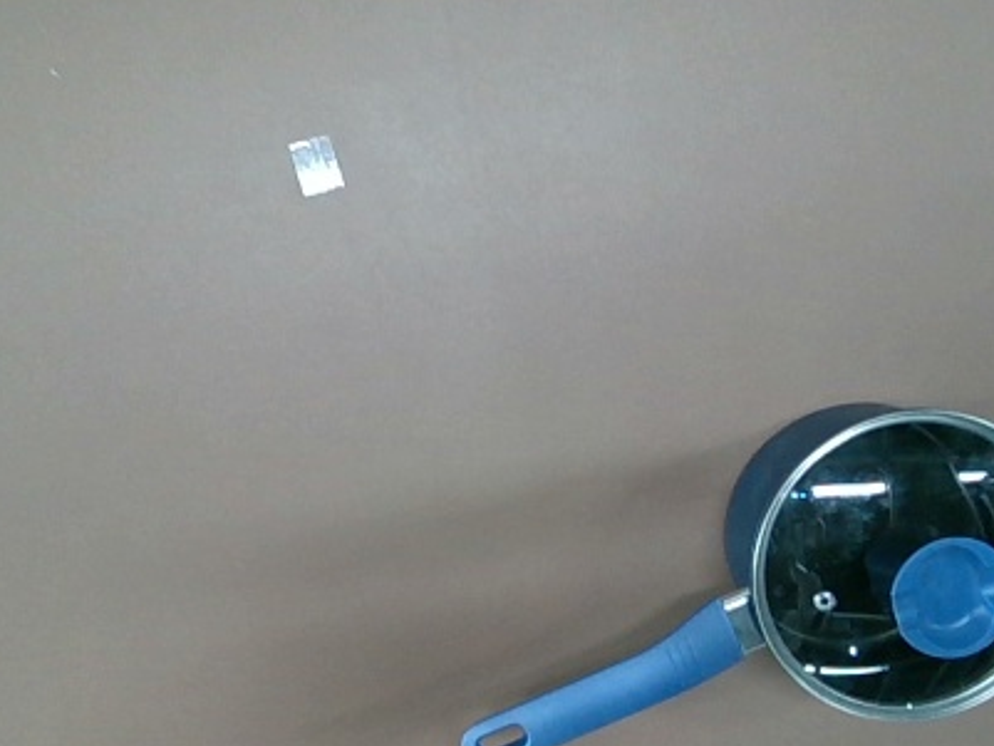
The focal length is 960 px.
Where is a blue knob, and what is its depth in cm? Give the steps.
Location: (950, 598)
Opposite edges: (939, 542), (965, 658)
Apparent size = sqrt((965 - 939)^2 + (658 - 542)^2) = 119 px
Physical size: about 5.9 cm
Depth = focal length * physical size / apparent size = 960 * 5.9 / 119 = 47.6 cm
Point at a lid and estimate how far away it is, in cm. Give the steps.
Location: (913, 548)
Opposite edges: (912, 412), (912, 717)
Apparent size = 717 - 412 = 305 px
Physical size: about 16.7 cm
Depth = focal length * physical size / apparent size = 960 * 16.7 / 305 = 52.6 cm
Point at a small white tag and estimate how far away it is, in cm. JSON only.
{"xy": [311, 157], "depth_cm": 55.6}
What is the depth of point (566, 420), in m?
0.58
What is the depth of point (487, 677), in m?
0.61
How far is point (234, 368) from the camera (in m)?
0.58
